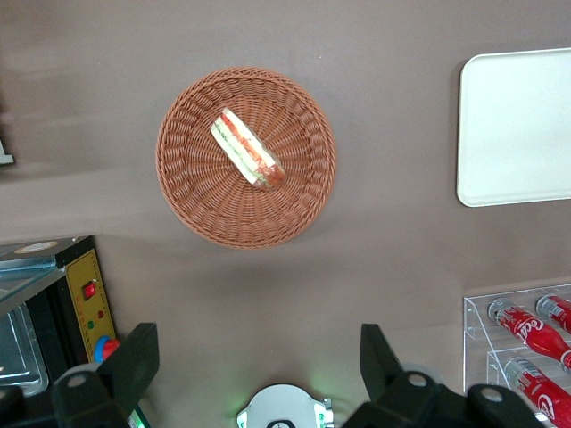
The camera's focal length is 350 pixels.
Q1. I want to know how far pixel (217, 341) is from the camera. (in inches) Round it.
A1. 27

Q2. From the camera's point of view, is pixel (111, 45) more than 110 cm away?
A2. no

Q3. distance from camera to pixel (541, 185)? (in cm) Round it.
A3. 65

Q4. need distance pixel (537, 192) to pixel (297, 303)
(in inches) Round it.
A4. 20

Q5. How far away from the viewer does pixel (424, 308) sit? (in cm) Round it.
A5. 69

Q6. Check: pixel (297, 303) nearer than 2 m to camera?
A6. yes

